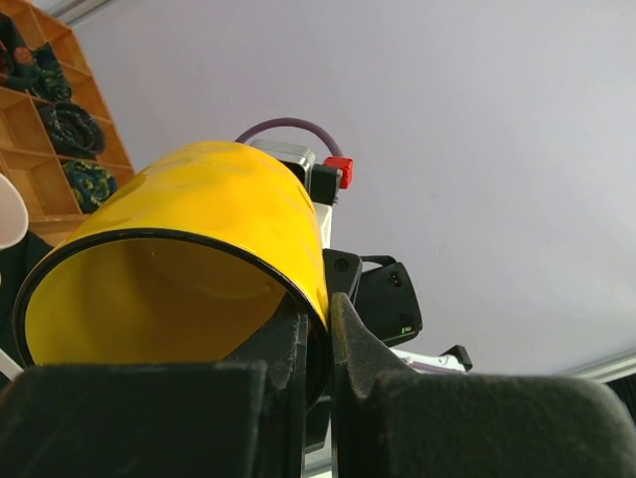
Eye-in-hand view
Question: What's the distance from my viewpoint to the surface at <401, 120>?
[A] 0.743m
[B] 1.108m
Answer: A

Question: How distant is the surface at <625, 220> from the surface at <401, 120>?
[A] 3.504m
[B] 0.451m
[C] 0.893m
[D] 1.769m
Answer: B

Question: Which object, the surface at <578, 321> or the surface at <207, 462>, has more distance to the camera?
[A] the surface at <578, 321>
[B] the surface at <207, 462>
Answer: A

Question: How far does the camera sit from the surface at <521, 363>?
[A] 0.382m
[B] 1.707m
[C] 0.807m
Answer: C

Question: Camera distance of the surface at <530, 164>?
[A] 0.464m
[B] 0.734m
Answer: B

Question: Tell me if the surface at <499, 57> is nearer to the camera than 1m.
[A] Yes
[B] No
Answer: A

